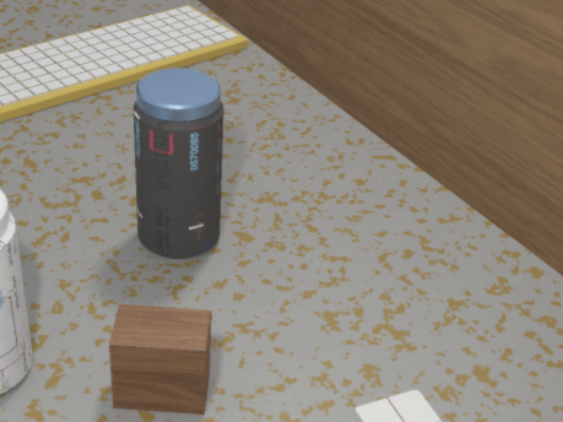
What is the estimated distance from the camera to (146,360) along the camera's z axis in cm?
61.4

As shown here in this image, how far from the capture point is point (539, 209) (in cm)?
104.7

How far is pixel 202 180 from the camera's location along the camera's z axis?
742 millimetres

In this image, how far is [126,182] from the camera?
0.880 m

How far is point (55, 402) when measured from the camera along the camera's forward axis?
644 millimetres

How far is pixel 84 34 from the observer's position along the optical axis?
1109 millimetres

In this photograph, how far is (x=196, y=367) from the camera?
61.7 cm

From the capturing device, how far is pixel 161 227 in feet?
2.503

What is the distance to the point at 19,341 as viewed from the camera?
0.634 meters

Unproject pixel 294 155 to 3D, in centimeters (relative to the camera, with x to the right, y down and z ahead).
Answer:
(1.4, -5.9, 94.1)
